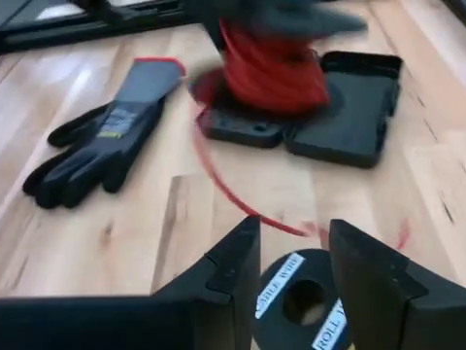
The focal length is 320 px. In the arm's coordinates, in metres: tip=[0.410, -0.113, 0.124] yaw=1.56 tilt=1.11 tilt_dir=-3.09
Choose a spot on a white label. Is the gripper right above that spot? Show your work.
White label: pixel (279, 286)
Going straight down, the gripper lands at: (305, 318)
Error right in the image ≈ -0.014 m
Error up in the image ≈ 0.020 m
Image right, in the arm's axes = (cos(yaw), sin(yaw)) = (cos(1.56), sin(1.56)) = (0.011, 1.000)
Image up, in the arm's axes = (-sin(yaw), cos(yaw)) = (-1.000, 0.011)
Move = error right × image right + error up × image up = -0.014 × (0.011, 1.000) + 0.020 × (-1.000, 0.011) = (-0.020, -0.014) m
Goal = tip + move = (0.410, -0.113) + (-0.020, -0.014) = (0.390, -0.127) m
Length of the move = √((-0.020)² + (-0.014)²) = 0.024 m
Lined up (within 0.02 m)? 0.024 ≥ 0.02, so no
